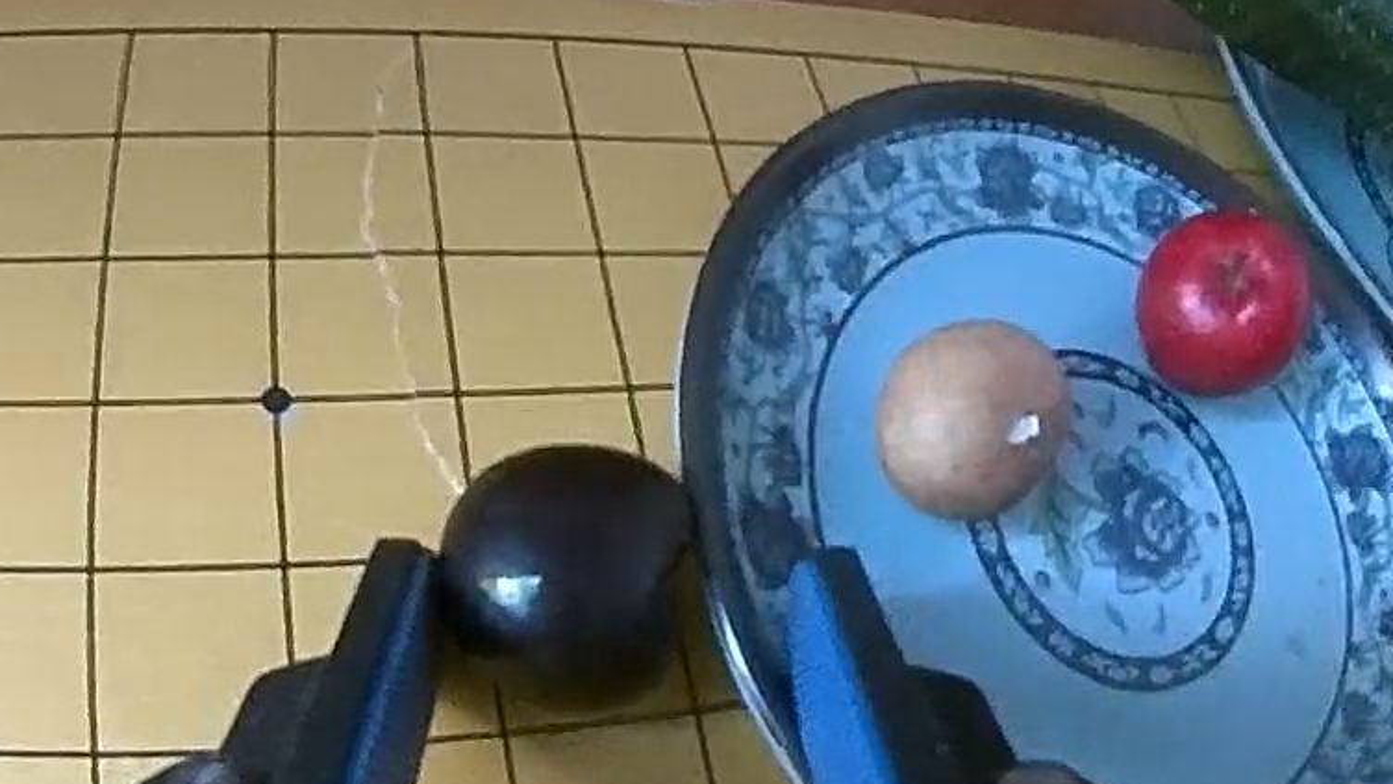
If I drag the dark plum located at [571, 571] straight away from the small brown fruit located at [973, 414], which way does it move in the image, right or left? left
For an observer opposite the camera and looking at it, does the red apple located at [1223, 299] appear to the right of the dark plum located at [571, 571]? no
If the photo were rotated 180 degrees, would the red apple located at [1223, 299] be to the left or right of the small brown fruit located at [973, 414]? left
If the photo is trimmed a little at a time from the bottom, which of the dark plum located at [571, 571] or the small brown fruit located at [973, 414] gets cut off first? the dark plum
